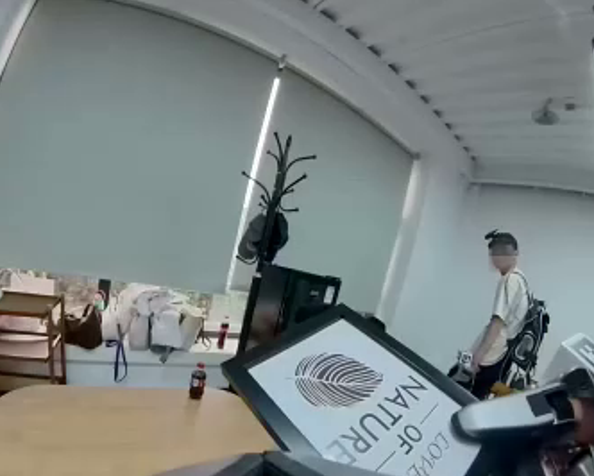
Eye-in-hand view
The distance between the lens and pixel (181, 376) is 1.5 m.
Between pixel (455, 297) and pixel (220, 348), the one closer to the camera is pixel (220, 348).
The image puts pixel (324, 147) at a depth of 2.2 m.
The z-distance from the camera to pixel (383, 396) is 0.2 m.
